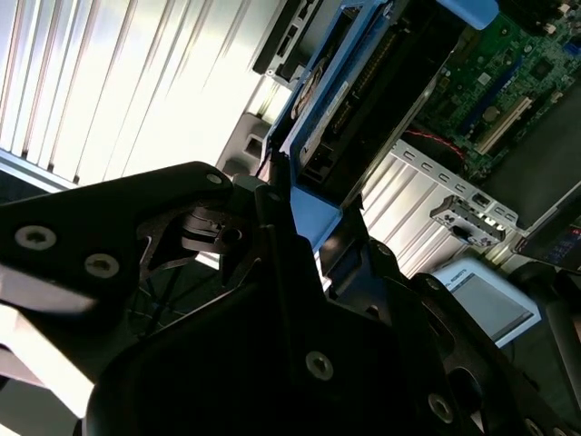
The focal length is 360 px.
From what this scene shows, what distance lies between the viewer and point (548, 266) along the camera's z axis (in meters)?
0.61

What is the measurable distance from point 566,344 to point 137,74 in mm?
748

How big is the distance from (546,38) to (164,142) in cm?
50.9

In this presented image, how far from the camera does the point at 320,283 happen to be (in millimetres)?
86

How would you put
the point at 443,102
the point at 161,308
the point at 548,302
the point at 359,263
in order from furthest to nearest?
the point at 161,308 > the point at 548,302 > the point at 443,102 > the point at 359,263

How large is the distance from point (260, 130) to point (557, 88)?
1.262 feet

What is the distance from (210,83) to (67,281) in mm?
461

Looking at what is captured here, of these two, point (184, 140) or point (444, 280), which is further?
point (444, 280)

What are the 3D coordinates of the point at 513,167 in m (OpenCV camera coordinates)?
(0.299, -0.065, 0.474)

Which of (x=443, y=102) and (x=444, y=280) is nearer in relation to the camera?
(x=443, y=102)

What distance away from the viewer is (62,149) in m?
0.53

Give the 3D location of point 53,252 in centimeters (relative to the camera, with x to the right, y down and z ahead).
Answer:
(-4.3, 0.7, 6.5)

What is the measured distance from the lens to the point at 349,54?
14.0cm

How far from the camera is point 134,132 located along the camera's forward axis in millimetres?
513

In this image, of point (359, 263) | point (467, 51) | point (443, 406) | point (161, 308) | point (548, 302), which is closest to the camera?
point (443, 406)

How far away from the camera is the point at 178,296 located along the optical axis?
167.7cm

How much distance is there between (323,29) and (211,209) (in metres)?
0.26

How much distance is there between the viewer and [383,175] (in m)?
0.54

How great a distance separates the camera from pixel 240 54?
0.46 m

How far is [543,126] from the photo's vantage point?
0.46m

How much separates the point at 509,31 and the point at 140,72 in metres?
0.46

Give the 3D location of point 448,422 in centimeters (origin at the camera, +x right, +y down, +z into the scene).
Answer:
(3.1, 4.0, 6.9)

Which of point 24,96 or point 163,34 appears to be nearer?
point 163,34
